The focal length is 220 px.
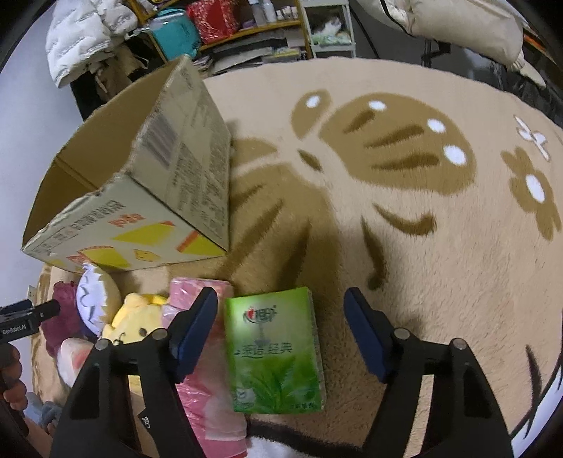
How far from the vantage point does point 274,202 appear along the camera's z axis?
175 mm

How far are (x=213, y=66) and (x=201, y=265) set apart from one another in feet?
3.58

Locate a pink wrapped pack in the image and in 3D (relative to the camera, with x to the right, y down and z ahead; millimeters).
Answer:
(208, 391), at (-43, 94, 99)

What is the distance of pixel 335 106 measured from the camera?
211mm

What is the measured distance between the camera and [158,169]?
0.295 ft

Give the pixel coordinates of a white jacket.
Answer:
[88,31]

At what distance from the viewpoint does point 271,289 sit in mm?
148

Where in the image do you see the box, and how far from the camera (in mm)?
[147, 197], 85 mm

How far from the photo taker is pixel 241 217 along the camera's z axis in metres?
0.18

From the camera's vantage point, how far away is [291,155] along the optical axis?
0.19m

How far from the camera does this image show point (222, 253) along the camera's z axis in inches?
6.31

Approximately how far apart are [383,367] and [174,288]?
127 mm

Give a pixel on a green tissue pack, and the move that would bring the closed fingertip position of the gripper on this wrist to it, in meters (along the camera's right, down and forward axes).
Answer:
(274,352), offset (-0.004, 0.026, -0.026)

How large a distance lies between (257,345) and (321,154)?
16.1 cm

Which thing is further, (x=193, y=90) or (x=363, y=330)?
(x=193, y=90)

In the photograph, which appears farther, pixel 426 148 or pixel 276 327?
pixel 426 148

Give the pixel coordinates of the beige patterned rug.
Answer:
(422, 246)

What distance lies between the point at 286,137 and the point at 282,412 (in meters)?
0.23

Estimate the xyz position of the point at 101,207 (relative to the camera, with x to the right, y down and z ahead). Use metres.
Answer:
(-0.089, -0.013, 0.080)

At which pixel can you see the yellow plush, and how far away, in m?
(137,321), 0.120 m

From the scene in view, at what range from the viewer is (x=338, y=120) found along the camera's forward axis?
7.83 inches

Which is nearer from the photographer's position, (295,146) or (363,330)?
(363,330)

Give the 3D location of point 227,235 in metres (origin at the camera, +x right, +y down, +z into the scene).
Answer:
(-0.042, 0.001, 0.167)
